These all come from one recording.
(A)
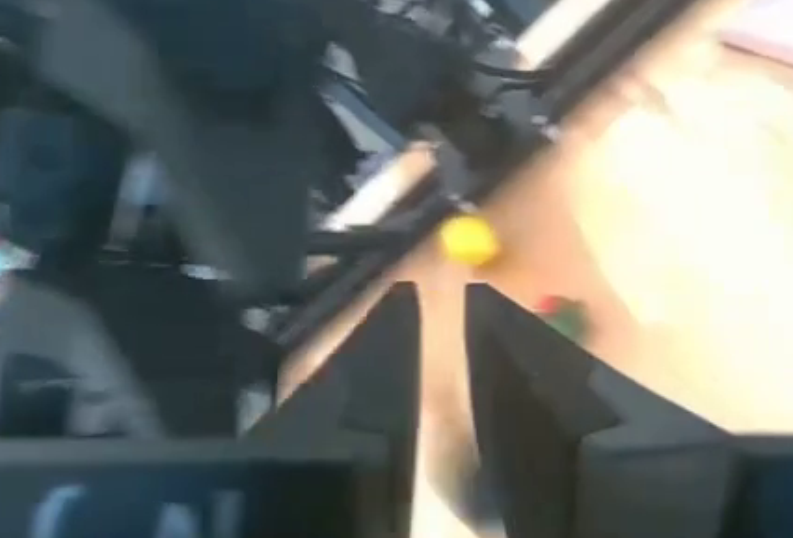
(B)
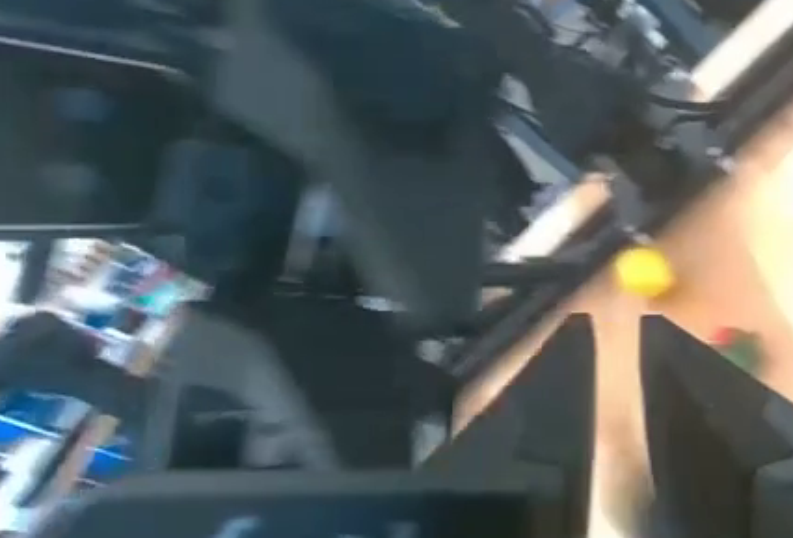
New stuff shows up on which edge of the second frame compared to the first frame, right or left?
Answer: Left
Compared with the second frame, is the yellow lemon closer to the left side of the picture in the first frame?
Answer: Yes
